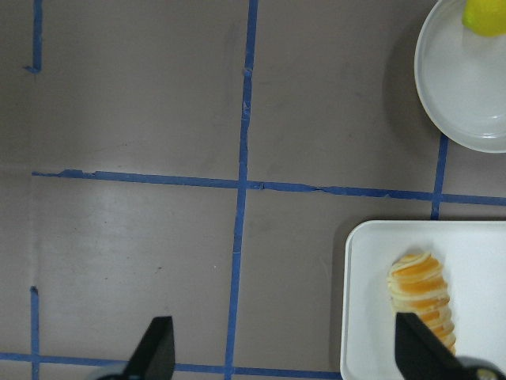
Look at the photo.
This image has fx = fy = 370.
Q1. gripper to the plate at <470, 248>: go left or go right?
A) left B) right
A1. B

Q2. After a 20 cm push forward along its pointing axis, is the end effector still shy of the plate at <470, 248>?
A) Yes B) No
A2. A

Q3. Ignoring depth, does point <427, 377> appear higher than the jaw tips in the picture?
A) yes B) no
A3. B

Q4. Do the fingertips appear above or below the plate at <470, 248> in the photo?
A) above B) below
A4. B

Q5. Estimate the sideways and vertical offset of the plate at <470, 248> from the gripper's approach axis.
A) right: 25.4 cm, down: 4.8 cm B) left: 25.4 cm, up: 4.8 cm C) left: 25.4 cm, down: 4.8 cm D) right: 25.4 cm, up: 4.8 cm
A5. A

